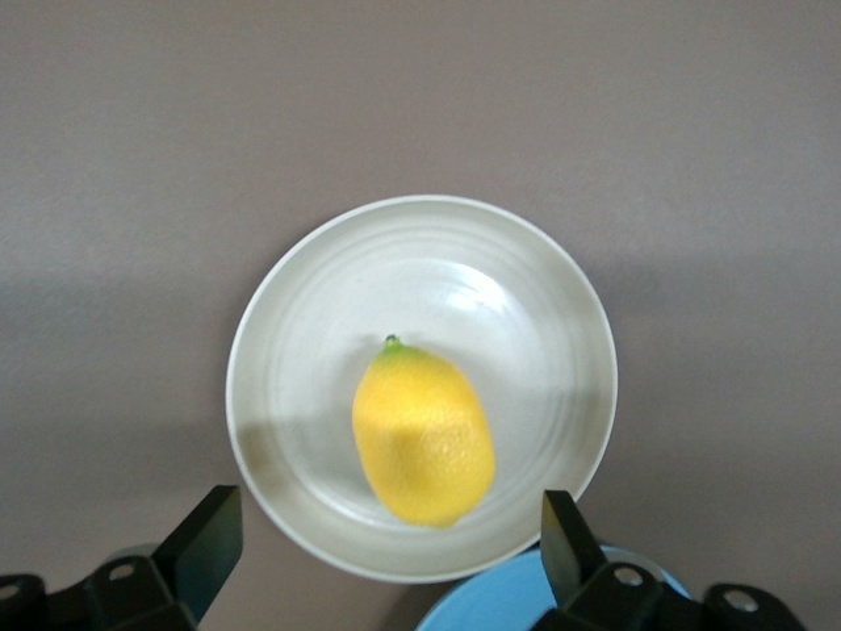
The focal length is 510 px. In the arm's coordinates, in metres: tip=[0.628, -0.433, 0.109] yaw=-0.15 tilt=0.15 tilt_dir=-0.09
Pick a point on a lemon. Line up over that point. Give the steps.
Lemon: at (423, 434)
Going straight down, the gripper lands at: (381, 457)
Error right in the picture ≈ 0.018 m
Error up in the picture ≈ 0.011 m
Picture right, in the arm's axes = (cos(yaw), sin(yaw)) = (cos(-0.15), sin(-0.15)) = (0.989, -0.149)
Picture up, in the arm's axes = (-sin(yaw), cos(yaw)) = (0.149, 0.989)
Move = error right × picture right + error up × picture up = 0.018 × (0.989, -0.149) + 0.011 × (0.149, 0.989) = (0.019, 0.008) m
New position = tip + move = (0.628, -0.433) + (0.019, 0.008) = (0.647, -0.425) m
Length of the move = √(0.019² + 0.008²) = 0.021 m
Already lined up (within 0.02 m)? 0.021 ≥ 0.02, so no
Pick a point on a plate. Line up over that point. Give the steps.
Plate: at (524, 291)
Going straight down, the gripper lands at: (381, 457)
Error right in the picture ≈ 0.078 m
Error up in the picture ≈ 0.069 m
Picture right, in the arm's axes = (cos(yaw), sin(yaw)) = (cos(-0.15), sin(-0.15)) = (0.989, -0.149)
Picture up, in the arm's axes = (-sin(yaw), cos(yaw)) = (0.149, 0.989)
Move = error right × picture right + error up × picture up = 0.078 × (0.989, -0.149) + 0.069 × (0.149, 0.989) = (0.087, 0.057) m
New position = tip + move = (0.628, -0.433) + (0.087, 0.057) = (0.715, -0.376) m
Length of the move = √(0.087² + 0.057²) = 0.104 m
Already lined up (within 0.02 m)? 0.104 ≥ 0.02, so no
